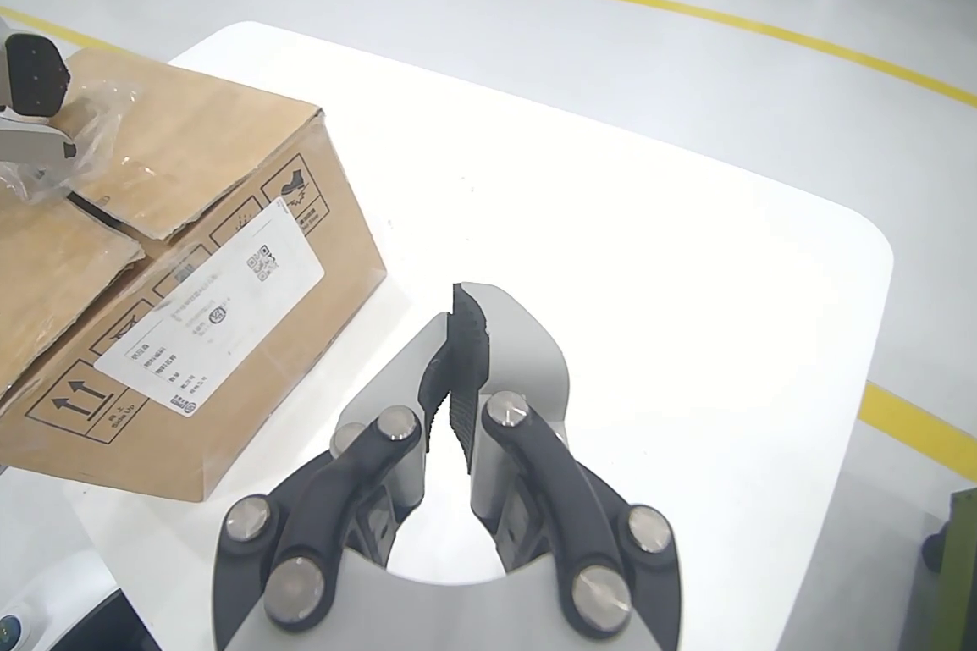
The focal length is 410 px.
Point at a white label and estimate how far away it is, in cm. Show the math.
Position in the image: (206, 326)
Edges: (139, 391), (305, 238)
Size in the image = sqrt((305 - 139)^2 + (391 - 238)^2) = 226 px
Physical size ≈ 12.8 cm
Depth = focal length * physical size / size in the image = 410 * 12.8 / 226 = 23.2 cm
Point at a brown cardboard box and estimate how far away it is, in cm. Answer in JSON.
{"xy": [45, 289], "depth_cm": 19.7}
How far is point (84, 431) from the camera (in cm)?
20.0
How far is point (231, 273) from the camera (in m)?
0.235
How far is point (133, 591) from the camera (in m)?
0.273
